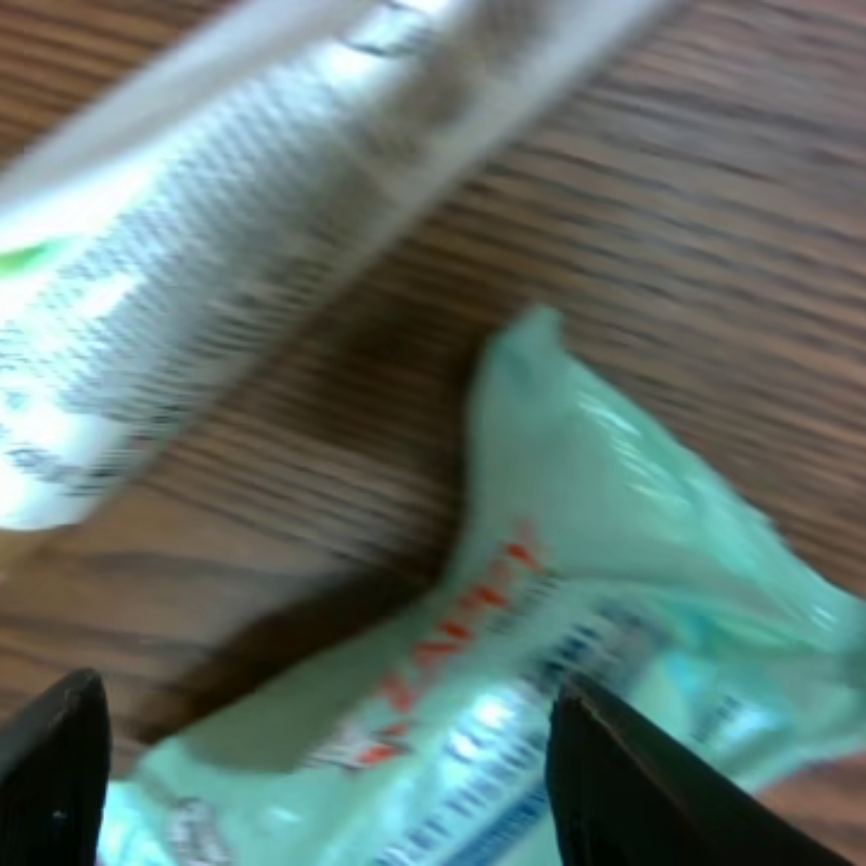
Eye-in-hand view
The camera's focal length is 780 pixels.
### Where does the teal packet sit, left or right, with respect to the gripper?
Right.

